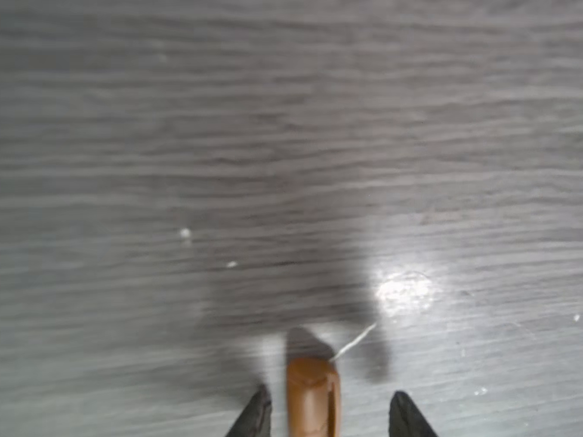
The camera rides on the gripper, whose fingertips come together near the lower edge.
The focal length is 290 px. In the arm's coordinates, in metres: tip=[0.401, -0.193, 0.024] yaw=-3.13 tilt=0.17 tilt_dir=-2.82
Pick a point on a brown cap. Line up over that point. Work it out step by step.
Brown cap: at (309, 429)
Where the gripper would land: (325, 411)
Error right in the picture ≈ -0.006 m
Error up in the picture ≈ 0.002 m
Picture right, in the arm's axes = (cos(yaw), sin(yaw)) = (cos(-3.13), sin(-3.13)) = (-1.000, -0.012)
Picture up, in the arm's axes = (-sin(yaw), cos(yaw)) = (0.012, -1.000)
Move = error right * picture right + error up * picture up = -0.006 * (-1.000, -0.012) + 0.002 * (0.012, -1.000) = (0.006, -0.002) m
Goal = tip + move = (0.401, -0.193) + (0.006, -0.002) = (0.407, -0.195) m
Distance to move = sqrt(0.006^2 + (-0.002)^2) = 0.006 m
Lined up already (within 0.02 m)? 0.006 < 0.02, so yes
